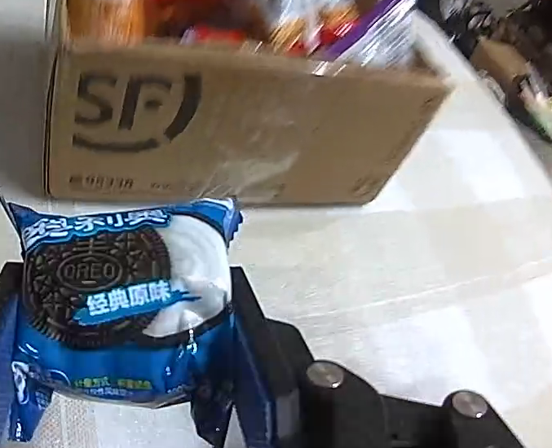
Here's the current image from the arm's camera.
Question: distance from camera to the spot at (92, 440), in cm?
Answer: ~21 centimeters

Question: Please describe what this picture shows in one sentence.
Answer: A black gripper holds a blue packet of Oreo cookies in front of an open cardboard box containing packaged items, which stands on a light-coloured surface.

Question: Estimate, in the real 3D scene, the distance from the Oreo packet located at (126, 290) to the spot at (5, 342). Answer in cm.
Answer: ~3 centimeters

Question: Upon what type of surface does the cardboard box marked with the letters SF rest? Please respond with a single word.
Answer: Table

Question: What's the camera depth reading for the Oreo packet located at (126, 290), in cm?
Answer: ~11 centimeters

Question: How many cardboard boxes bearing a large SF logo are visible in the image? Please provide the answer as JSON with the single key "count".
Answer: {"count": 1}

